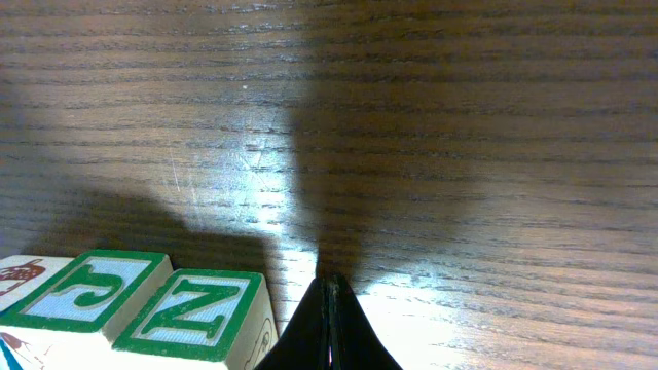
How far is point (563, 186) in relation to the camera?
0.236 feet

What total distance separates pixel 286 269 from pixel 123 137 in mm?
55

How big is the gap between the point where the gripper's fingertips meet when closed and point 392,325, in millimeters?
21

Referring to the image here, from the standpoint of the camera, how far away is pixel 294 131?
7.6 centimetres

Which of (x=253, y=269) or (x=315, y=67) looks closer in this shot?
(x=315, y=67)

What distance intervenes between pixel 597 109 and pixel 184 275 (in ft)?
0.354

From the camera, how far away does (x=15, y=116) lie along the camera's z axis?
0.283 ft

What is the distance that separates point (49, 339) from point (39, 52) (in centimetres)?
6.8

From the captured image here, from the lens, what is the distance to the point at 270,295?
0.099 metres

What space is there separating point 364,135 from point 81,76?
6.8 centimetres

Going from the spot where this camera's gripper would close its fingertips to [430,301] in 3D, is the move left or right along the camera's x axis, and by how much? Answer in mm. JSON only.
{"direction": "right", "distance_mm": 29}

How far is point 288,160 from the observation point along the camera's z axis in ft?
0.261

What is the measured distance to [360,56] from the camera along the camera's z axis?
0.067 metres

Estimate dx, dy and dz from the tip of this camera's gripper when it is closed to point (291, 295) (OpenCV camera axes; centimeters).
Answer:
(-1.0, -0.2, 0.3)

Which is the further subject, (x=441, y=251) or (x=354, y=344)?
(x=441, y=251)

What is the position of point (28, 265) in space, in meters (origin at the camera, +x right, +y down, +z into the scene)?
(-0.092, 0.025, 0.102)

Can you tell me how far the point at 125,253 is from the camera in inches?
3.94

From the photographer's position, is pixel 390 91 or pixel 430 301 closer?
pixel 390 91

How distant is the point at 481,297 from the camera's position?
0.088 meters

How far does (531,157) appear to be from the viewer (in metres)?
0.070

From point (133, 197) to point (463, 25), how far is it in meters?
0.091

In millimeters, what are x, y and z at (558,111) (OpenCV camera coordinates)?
(46, -14, 66)

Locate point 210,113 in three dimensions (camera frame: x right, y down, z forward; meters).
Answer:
(-0.027, -0.016, 0.077)

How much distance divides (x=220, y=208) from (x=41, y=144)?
5.1cm
